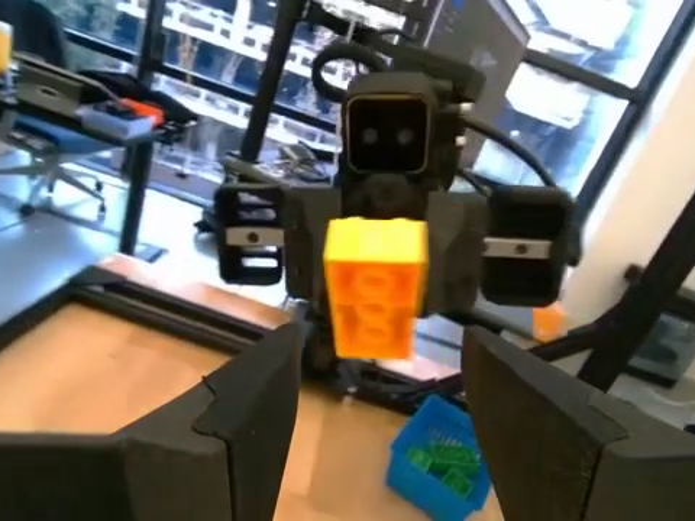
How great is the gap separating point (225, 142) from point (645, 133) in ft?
8.950

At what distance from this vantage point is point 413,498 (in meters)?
0.527

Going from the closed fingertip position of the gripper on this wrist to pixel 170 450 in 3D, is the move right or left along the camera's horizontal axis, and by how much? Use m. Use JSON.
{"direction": "left", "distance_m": 0.025}

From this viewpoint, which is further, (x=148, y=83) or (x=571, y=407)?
(x=148, y=83)

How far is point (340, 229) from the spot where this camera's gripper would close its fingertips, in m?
0.074

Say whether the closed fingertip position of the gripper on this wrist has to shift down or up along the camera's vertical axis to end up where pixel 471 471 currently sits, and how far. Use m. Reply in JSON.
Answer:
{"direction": "down", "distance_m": 0.238}

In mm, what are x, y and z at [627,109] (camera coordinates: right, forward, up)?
(1860, 3124, 1006)

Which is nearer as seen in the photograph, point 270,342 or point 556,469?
point 556,469

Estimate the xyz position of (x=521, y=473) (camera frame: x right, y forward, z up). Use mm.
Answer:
(29, 77, -35)

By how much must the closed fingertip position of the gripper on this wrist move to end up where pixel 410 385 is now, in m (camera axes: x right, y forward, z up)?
(0.085, 0.593, -0.168)

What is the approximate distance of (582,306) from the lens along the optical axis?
10.430 ft

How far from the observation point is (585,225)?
3184 millimetres

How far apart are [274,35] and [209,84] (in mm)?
2468

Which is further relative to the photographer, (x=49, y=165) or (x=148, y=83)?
(x=148, y=83)

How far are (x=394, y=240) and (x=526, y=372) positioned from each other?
3.79 inches

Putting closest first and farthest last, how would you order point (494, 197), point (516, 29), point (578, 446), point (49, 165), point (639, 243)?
point (578, 446), point (494, 197), point (516, 29), point (49, 165), point (639, 243)

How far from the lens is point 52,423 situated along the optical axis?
0.470 metres

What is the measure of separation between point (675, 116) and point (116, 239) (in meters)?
3.324

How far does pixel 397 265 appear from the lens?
0.164 m

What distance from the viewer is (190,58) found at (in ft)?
10.488

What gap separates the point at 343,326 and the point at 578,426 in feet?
0.426

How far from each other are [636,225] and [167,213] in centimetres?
298.2

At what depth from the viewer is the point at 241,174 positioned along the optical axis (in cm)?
106.4

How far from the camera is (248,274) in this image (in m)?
0.284

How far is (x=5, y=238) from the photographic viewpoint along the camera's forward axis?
7.543 ft

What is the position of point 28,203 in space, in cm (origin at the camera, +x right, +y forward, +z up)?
(-180.4, 259.5, 32.3)

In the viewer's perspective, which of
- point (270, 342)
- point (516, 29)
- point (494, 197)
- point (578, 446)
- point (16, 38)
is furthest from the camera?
point (16, 38)
